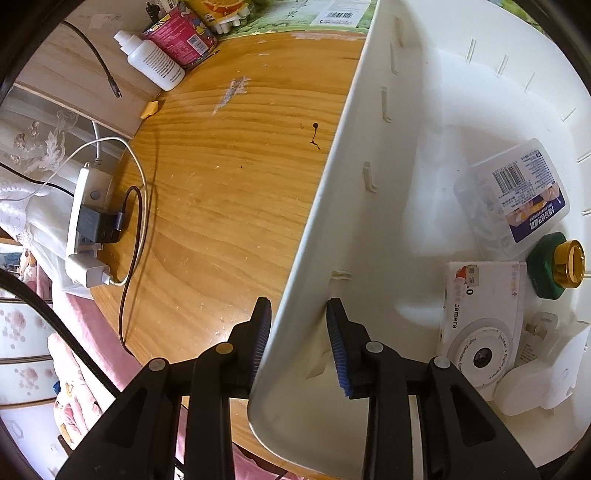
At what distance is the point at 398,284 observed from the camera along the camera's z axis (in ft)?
0.47

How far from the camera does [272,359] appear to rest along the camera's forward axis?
0.271 feet

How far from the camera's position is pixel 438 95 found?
0.493 feet

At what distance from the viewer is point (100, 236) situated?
0.761 ft

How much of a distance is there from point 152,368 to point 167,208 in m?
0.23

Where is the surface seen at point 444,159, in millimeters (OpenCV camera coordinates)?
(121, -72, 145)

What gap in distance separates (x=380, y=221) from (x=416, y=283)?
50mm

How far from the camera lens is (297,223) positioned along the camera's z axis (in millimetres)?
193

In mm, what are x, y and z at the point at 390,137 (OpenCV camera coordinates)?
(76, -87, 153)

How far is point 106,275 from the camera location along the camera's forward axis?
0.839 ft

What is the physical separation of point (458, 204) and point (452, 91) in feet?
0.42

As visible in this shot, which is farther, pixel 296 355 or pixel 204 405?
pixel 296 355

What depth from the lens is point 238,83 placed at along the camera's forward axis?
231 mm

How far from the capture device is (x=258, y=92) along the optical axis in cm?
21.9

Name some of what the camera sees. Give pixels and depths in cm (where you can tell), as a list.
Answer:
- power strip (94, 183)
- white plug (543, 369)
- white bin (332, 185): 9.2 cm
- gold cap (558, 270)
- clear labelled box (517, 199)

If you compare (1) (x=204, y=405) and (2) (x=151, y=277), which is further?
(2) (x=151, y=277)

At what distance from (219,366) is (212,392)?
0.01 m

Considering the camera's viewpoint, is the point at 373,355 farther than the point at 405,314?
No
